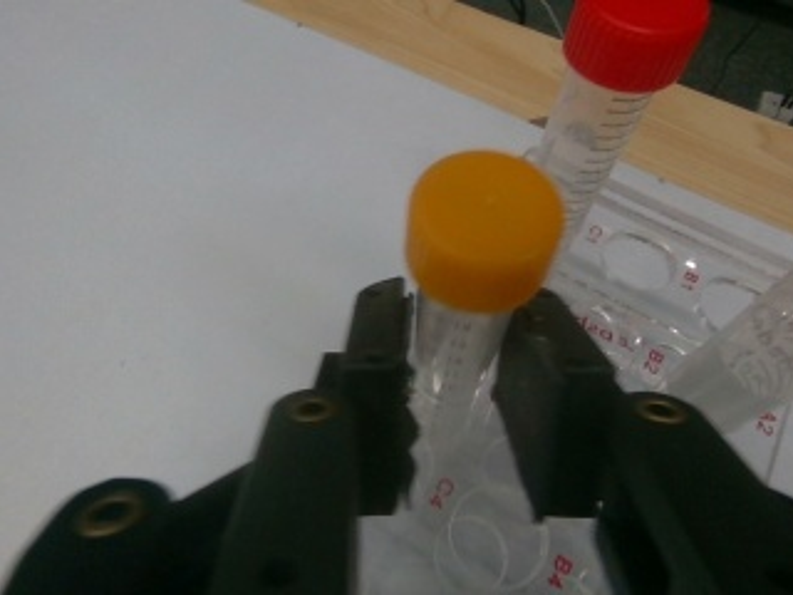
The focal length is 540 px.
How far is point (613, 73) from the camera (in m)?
0.089
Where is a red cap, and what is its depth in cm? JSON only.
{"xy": [633, 38], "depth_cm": 8.4}
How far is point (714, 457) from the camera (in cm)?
6.2
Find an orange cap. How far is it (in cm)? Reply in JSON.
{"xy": [486, 204], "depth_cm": 5.9}
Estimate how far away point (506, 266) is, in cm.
5.6
